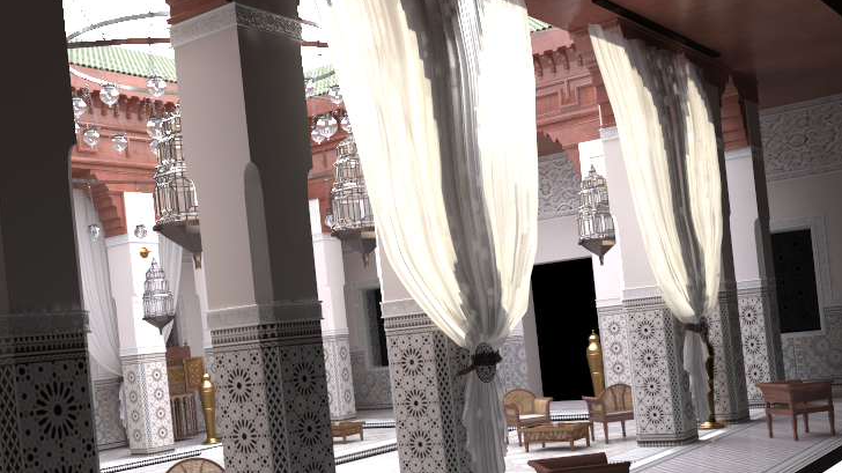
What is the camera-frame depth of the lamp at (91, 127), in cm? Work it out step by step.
Edge pixels: (87, 88), (91, 148)
True size parallel to the image plane ≈ 30.8 cm
Size in the image = √((91 − 87)² + (148 − 88)²) = 60 px
Focal length ≈ 1030 px
Distance from the camera = focal length × true size / size in the image = 1030 × 30.8 / 60 = 528.7 cm
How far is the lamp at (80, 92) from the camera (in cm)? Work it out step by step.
Edge pixels: (69, 39), (75, 116)
True size parallel to the image plane ≈ 34.2 cm
Size in the image = √((75 − 69)² + (116 − 39)²) = 77 px
Distance from the camera = focal length × true size / size in the image = 1030 × 34.2 / 77 = 457.5 cm
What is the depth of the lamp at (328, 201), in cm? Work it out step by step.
Edge pixels: (328, 173), (328, 228)
True size parallel to the image plane ≈ 36.0 cm
Size in the image = 228 − 173 = 55 px
Distance from the camera = focal length × true size / size in the image = 1030 × 36.0 / 55 = 674.2 cm
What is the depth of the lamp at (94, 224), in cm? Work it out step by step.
Edge pixels: (87, 180), (100, 238)
True size parallel to the image plane ≈ 35.2 cm
Size in the image = √((100 − 87)² + (238 − 180)²) = 59 px
Distance from the camera = focal length × true size / size in the image = 1030 × 35.2 / 59 = 614.5 cm
